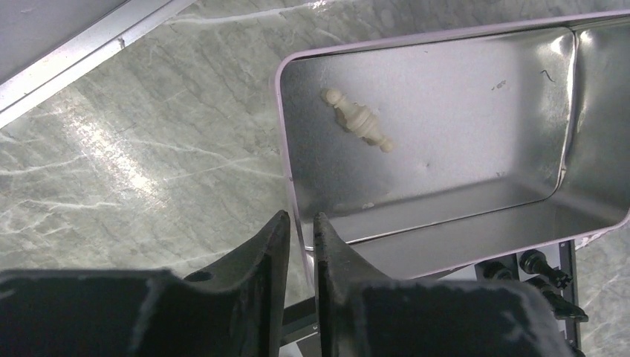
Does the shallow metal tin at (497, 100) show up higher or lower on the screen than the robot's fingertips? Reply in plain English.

The shallow metal tin at (497, 100) is higher in the photo.

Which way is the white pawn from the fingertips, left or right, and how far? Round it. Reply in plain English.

Just about 3 cm to the right.

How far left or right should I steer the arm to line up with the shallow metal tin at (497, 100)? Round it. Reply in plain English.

That's 12 cm to the right.

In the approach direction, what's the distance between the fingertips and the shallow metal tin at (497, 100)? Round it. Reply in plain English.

Roughly 8 cm.

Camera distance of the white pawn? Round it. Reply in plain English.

It's roughly 18 cm from the lens.

